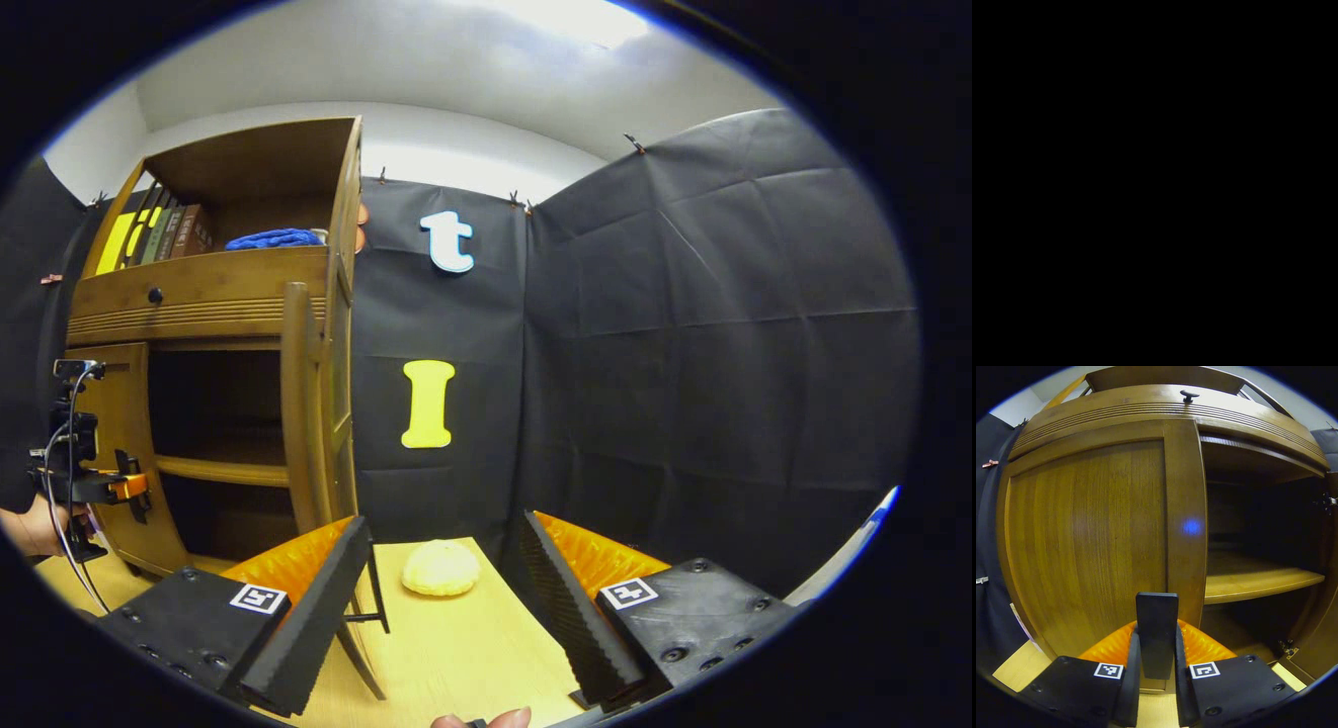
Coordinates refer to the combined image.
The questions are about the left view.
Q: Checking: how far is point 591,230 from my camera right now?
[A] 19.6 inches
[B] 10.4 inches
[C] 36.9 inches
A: C
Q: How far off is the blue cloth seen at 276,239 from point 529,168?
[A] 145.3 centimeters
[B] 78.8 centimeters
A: A
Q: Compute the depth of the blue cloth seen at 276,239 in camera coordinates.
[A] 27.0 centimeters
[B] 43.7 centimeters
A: B
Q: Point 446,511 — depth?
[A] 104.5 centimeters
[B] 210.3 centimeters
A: A
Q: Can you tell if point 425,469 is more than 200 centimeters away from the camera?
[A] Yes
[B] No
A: B
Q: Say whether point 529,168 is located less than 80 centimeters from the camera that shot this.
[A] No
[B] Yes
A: A
